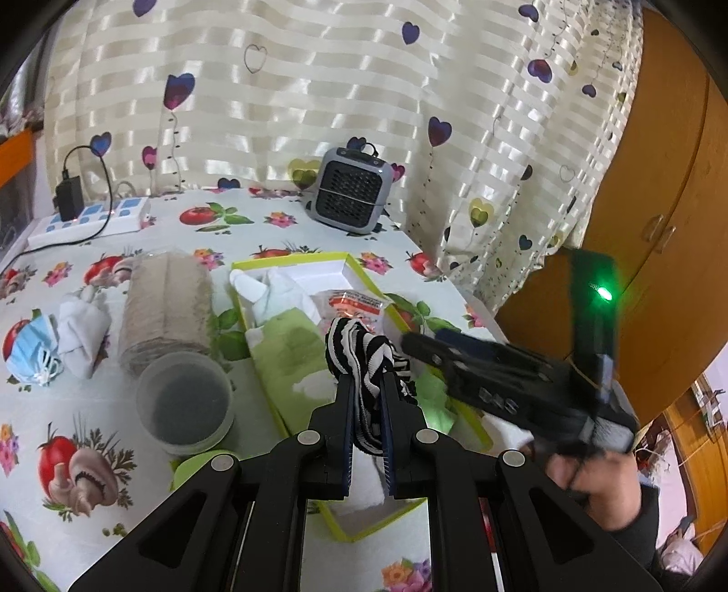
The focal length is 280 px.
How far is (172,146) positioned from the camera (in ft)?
1.129

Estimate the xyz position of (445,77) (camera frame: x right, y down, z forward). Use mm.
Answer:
(166, -470, 405)

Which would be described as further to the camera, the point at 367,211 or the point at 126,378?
the point at 367,211

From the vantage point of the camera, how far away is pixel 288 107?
0.390m

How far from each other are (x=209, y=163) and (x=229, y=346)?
37.8cm

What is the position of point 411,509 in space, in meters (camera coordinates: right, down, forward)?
(0.033, 0.138, 0.156)

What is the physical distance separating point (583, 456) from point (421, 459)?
4.75 inches

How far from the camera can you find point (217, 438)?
136 mm

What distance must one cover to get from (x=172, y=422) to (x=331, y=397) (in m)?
0.106

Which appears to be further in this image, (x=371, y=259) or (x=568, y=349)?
(x=568, y=349)

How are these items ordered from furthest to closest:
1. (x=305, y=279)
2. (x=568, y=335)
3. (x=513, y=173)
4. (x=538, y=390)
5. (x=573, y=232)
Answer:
(x=568, y=335) → (x=573, y=232) → (x=513, y=173) → (x=305, y=279) → (x=538, y=390)

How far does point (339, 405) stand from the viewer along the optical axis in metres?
0.097

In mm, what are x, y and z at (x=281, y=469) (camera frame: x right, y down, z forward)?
(-22, 43, 64)

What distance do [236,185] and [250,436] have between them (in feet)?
1.549

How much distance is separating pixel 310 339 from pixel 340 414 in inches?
4.79

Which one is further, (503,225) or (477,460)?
(503,225)

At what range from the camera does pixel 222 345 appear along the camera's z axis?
0.798 feet

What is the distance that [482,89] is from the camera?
37.5 cm

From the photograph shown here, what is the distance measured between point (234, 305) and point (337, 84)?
1.387ft

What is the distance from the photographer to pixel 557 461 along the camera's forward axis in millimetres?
131

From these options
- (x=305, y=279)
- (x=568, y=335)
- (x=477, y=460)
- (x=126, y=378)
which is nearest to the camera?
(x=477, y=460)

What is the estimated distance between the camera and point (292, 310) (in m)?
0.219

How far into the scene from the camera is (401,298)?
378 mm
